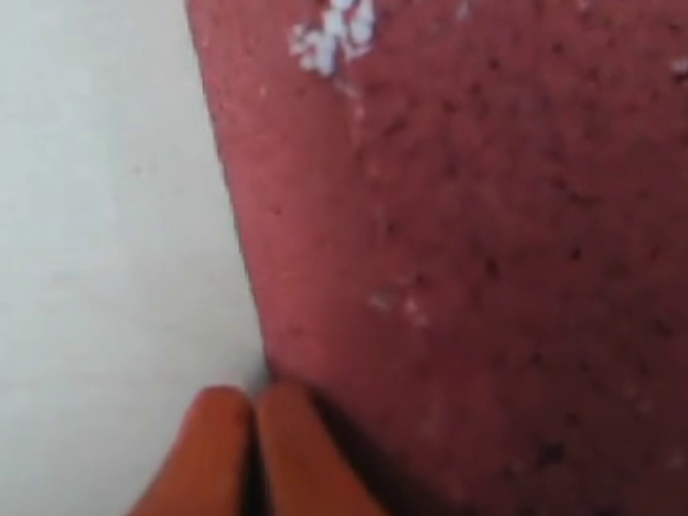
Estimate how far from the lens the spot at (551, 346) is. [inches]
roughly 3.9 inches
Let me know the depth of the spot at (50, 207). [inches]
roughly 5.2 inches
Please compute the straight-line distance between the spot at (94, 421) and the spot at (50, 207). [inches]
roughly 1.2 inches
Give the depth of the spot at (94, 421) relative to the camera. [inches]
roughly 5.2 inches
Guess how far the spot at (117, 23) is from the lens. [inches]
roughly 5.5 inches
how far away is the spot at (205, 155) from the spot at (192, 331)
[inches]
roughly 1.1 inches
